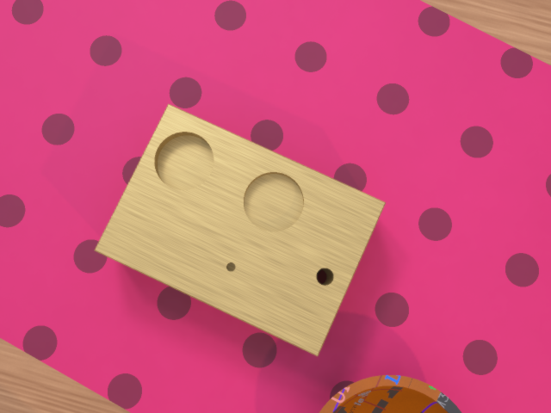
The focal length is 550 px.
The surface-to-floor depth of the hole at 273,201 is 0.4 cm.
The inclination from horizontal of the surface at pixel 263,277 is 0°.
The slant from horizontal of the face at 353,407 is 46°.
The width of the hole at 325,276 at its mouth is 0.8 cm.
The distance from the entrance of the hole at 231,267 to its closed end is 0.6 cm.
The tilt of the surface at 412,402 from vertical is 42°.
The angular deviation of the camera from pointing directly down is 7°.
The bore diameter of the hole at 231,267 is 0.4 cm.
